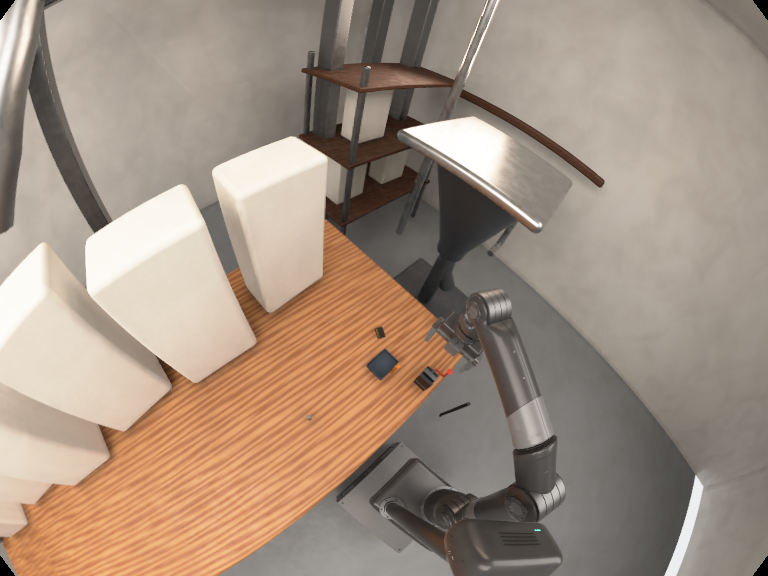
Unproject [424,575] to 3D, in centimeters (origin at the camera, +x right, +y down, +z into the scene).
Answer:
(26.2, 186.3, 113.2)

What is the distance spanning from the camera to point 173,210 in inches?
19.32

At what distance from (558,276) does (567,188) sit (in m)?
1.524

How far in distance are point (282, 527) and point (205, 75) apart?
114.70 inches

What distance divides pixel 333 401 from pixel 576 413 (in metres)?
2.283

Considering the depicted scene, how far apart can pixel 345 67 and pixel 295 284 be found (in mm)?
1463

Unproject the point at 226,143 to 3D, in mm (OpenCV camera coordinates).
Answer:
(-1520, -1395, 2180)

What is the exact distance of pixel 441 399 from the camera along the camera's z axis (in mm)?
1887

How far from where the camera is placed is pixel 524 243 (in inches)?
98.39

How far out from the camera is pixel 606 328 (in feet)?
7.227

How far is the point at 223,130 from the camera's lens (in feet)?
6.732

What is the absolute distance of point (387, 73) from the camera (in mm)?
1471

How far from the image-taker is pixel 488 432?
5.870 ft

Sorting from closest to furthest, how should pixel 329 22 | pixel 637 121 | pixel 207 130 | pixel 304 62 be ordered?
pixel 329 22 < pixel 637 121 < pixel 207 130 < pixel 304 62

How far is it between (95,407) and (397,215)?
2847mm

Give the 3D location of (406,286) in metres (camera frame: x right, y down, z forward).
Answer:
(0.179, -0.012, 2.237)

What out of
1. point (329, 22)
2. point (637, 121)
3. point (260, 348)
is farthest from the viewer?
point (637, 121)

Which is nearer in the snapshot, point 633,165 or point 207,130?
point 633,165

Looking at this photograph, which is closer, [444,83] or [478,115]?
[444,83]

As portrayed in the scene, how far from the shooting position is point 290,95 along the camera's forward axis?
2300 mm

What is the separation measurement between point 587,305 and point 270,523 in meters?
2.948

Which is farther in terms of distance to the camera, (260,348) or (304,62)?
(304,62)

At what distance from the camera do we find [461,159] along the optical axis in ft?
3.286
